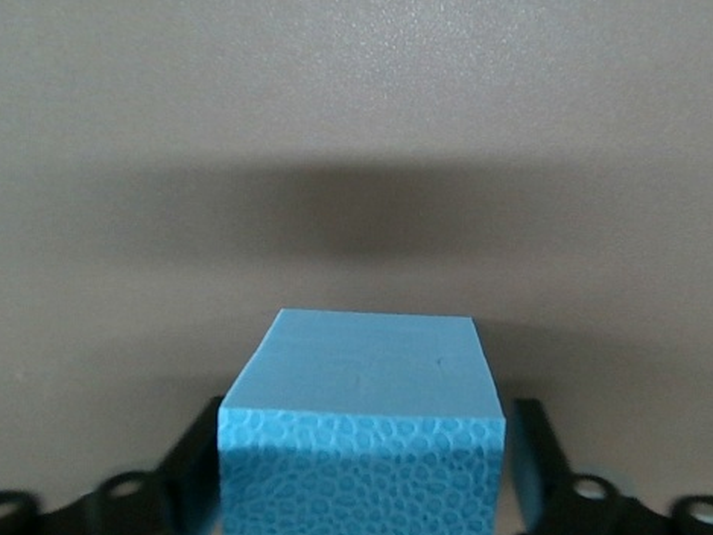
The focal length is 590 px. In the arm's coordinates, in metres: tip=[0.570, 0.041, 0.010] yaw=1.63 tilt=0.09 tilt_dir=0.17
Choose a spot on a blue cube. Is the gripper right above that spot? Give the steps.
Blue cube: pixel (364, 433)
Spot straight below the gripper: (376, 420)
Gap right in the picture ≈ 0.000 m
Gap up in the picture ≈ 0.016 m, ignoring height (the point only appears below the landing spot because of the viewpoint)
Picture right, in the arm's axes = (cos(yaw), sin(yaw)) = (cos(1.63), sin(1.63)) = (-0.059, 0.998)
Picture up, in the arm's axes = (-sin(yaw), cos(yaw)) = (-0.998, -0.059)
Move = gap right * picture right + gap up * picture up = 0.000 * (-0.059, 0.998) + 0.016 * (-0.998, -0.059) = (-0.016, -0.001) m
Target = tip + move = (0.570, 0.041) + (-0.016, -0.001) = (0.554, 0.040) m
Length of the move = sqrt((-0.016)^2 + (-0.001)^2) = 0.016 m
Lined up (within 0.02 m)? 0.016 < 0.02, so yes
